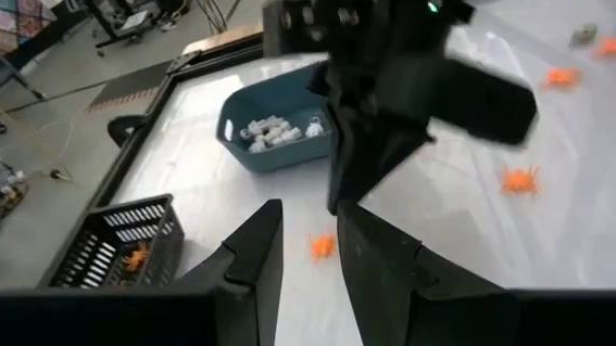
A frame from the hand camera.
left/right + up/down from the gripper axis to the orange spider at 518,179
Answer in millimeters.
179 mm right and 58 mm down.
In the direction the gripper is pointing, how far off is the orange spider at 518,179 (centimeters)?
15.7 cm.
